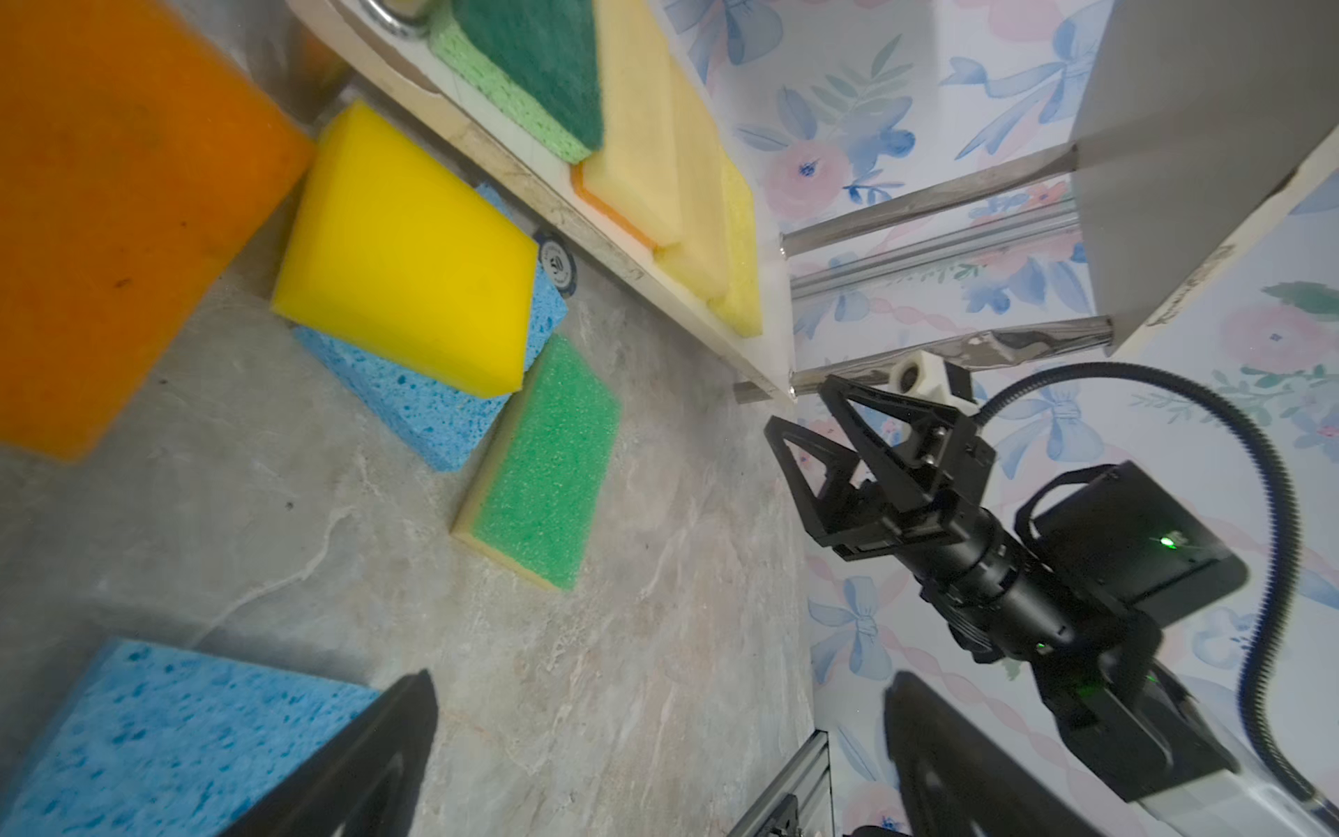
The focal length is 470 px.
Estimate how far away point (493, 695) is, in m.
0.220
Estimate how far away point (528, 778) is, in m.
0.232
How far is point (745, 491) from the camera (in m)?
0.547
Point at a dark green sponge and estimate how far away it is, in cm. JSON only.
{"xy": [537, 36], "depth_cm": 17.0}
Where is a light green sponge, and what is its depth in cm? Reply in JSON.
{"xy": [527, 513], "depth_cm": 22.5}
